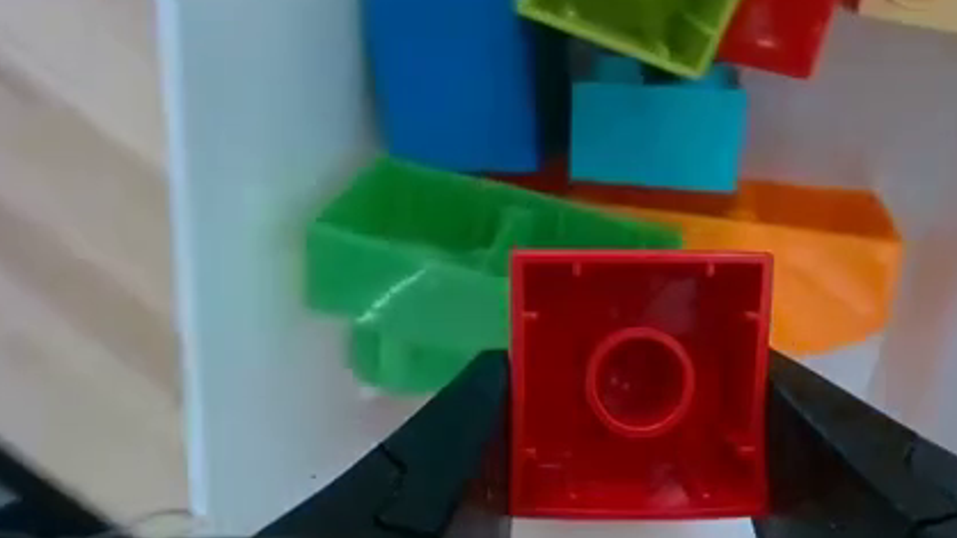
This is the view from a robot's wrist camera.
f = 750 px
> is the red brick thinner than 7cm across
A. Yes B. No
A.
